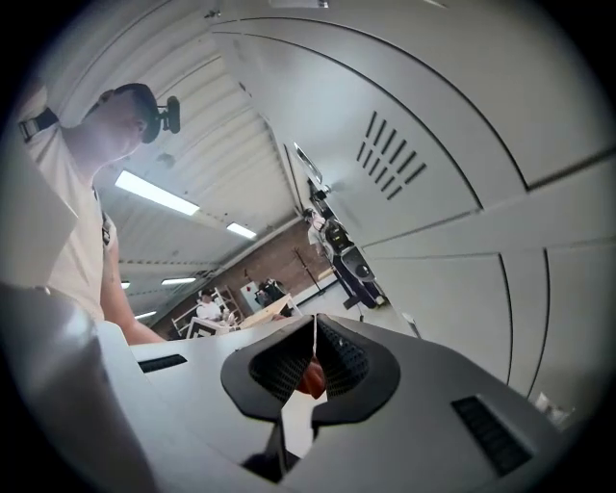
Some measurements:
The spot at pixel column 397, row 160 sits 0.1 m from the camera.
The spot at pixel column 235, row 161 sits 2.0 m from the camera.
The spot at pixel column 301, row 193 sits 3.7 m from the camera.
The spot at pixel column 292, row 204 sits 4.4 m from the camera.
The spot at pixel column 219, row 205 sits 2.7 m from the camera.
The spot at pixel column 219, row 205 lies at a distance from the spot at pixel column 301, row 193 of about 2.0 m.
